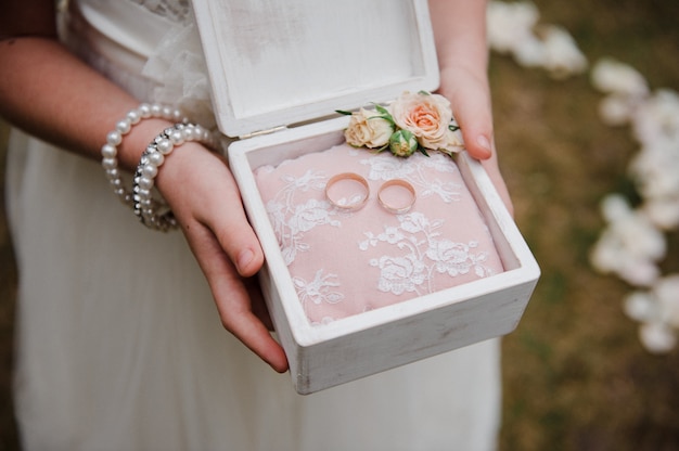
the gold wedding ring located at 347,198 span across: 0.021 m.
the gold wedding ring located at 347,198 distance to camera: 0.457 m.
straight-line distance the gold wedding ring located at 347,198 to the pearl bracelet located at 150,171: 0.105 m.
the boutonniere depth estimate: 0.470 m.
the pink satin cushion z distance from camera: 0.446 m.
